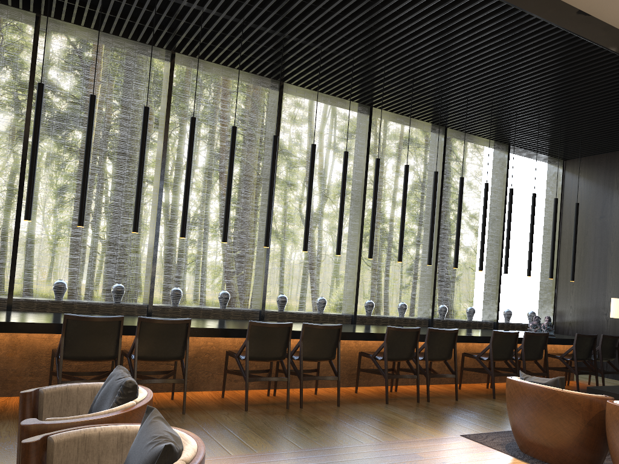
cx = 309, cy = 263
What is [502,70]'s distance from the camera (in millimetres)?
6483

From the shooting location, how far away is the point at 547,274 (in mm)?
10286

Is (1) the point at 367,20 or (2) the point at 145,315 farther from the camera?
(2) the point at 145,315

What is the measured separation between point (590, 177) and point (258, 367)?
736cm

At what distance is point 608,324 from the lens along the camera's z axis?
9196mm

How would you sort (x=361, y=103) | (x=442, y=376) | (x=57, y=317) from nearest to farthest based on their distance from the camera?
1. (x=57, y=317)
2. (x=442, y=376)
3. (x=361, y=103)

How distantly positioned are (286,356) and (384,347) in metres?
1.10

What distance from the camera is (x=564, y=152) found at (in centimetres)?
966

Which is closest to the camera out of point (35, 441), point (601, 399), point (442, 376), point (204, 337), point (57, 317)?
point (35, 441)

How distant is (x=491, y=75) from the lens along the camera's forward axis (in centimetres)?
664

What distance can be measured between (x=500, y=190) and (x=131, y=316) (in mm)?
6708

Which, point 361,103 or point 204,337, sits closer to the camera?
point 204,337

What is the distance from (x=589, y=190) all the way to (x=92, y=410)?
31.3ft

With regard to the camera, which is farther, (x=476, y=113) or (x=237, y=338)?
(x=476, y=113)

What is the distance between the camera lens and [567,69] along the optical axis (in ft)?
20.6

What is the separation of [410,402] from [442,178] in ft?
13.9

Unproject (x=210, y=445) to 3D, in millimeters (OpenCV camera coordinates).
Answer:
(-716, 1311, 3854)

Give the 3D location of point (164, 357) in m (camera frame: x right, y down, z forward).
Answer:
(-1.27, 0.82, 4.69)

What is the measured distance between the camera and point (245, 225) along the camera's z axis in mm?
7164

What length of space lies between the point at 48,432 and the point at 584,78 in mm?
6746

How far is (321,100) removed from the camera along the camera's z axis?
26.0ft

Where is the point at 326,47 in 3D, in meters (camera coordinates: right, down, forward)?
(0.19, -2.48, 6.14)

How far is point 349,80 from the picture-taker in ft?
23.6
